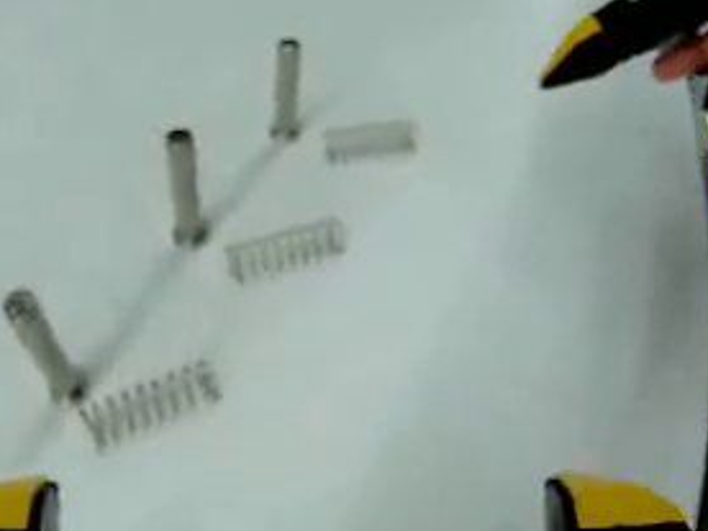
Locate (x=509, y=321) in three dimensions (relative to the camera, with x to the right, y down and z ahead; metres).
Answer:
(0.070, 0.025, 0.236)

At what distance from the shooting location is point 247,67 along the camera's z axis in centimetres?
34.0

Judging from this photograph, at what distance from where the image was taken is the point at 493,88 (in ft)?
1.190

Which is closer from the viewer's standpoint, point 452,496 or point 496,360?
point 452,496

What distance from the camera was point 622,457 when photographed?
0.651ft

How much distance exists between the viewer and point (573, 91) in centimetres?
38.0

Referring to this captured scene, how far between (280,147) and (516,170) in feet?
0.447

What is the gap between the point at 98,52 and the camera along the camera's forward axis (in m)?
0.339

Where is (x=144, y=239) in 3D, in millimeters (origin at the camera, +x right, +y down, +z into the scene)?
(-96, -11, 238)

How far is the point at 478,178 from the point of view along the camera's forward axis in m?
0.295

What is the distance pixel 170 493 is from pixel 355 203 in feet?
0.531

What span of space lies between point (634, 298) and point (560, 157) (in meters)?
0.107

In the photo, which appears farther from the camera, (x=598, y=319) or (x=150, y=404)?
(x=598, y=319)

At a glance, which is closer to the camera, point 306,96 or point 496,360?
point 496,360

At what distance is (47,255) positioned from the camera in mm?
223

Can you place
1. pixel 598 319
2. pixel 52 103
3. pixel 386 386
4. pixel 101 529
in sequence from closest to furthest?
pixel 101 529 → pixel 386 386 → pixel 598 319 → pixel 52 103

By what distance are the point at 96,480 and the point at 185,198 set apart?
0.119m

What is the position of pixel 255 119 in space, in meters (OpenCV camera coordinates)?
(-0.057, -0.085, 0.305)

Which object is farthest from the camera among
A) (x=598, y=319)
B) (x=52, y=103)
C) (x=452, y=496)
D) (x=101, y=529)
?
(x=52, y=103)

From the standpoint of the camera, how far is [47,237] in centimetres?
23.0

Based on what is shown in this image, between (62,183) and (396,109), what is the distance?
0.202 meters

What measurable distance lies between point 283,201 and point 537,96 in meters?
0.216

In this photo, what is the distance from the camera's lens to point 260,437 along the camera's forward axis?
0.618 feet
